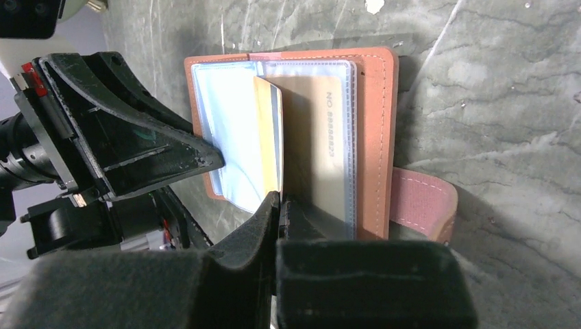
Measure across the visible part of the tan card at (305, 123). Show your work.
Real size ≈ 5.6 cm
Endpoints: (304, 76), (307, 200)
Apparent size = √((307 - 304)² + (200 - 76)²) = 124 px
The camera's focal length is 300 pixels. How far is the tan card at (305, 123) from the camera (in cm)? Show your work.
Depth = focal length × real size / apparent size = 300 × 5.6 / 124 = 13.5 cm
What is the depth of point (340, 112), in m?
0.11
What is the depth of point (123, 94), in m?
0.21
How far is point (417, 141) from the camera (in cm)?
10.0
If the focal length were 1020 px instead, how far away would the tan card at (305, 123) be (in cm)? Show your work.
Depth = focal length × real size / apparent size = 1020 × 5.6 / 124 = 46.1 cm
